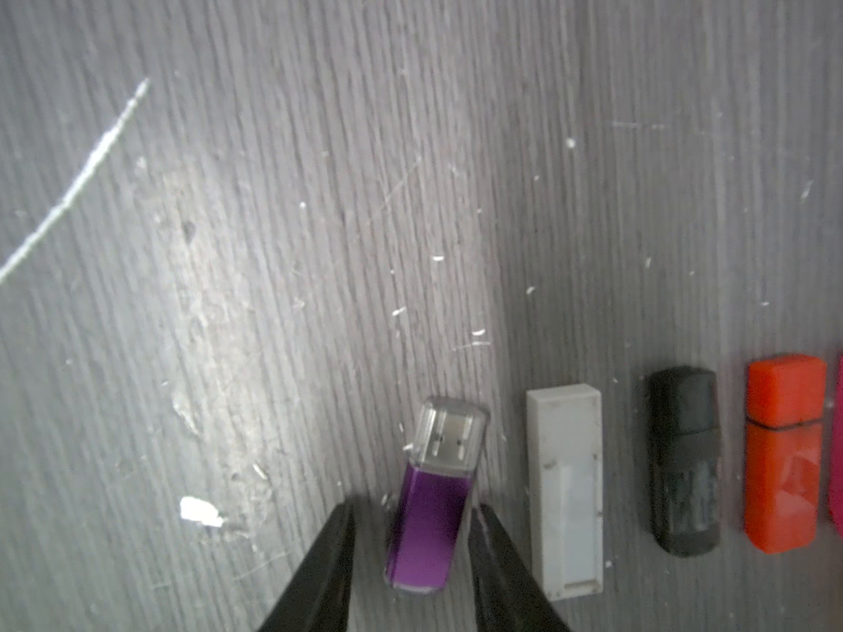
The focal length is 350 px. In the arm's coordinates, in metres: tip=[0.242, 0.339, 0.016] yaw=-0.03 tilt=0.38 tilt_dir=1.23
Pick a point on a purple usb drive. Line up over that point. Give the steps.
Purple usb drive: pixel (427, 525)
Spot straight below the gripper: (421, 521)
Gap right in the picture: about 0.001 m
Gap up in the picture: about 0.001 m
Picture right, in the arm's axes = (cos(yaw), sin(yaw)) = (cos(-0.03), sin(-0.03)) = (1.000, -0.030)
Picture up, in the arm's axes = (-sin(yaw), cos(yaw)) = (0.030, 1.000)
Move = gap right * picture right + gap up * picture up = 0.001 * (1.000, -0.030) + 0.001 * (0.030, 1.000) = (0.001, 0.001) m
New position = tip + move = (0.242, 0.339) + (0.001, 0.001) = (0.243, 0.340) m
Length of the move = sqrt(0.001^2 + 0.001^2) = 0.001 m
Already lined up (within 0.02 m)? 0.001 < 0.02, so yes
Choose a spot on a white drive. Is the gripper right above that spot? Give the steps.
White drive: pixel (568, 492)
Spot straight below the gripper: (421, 521)
Gap right in the picture: about 0.038 m
Gap up in the picture: about 0.008 m
Picture right, in the arm's axes = (cos(yaw), sin(yaw)) = (cos(-0.03), sin(-0.03)) = (1.000, -0.030)
Picture up, in the arm's axes = (-sin(yaw), cos(yaw)) = (0.030, 1.000)
Move = gap right * picture right + gap up * picture up = 0.038 * (1.000, -0.030) + 0.008 * (0.030, 1.000) = (0.038, 0.007) m
New position = tip + move = (0.242, 0.339) + (0.038, 0.007) = (0.280, 0.346) m
Length of the move = sqrt(0.038^2 + 0.007^2) = 0.039 m
Lined up (within 0.02 m)? 0.039 >= 0.02, so no
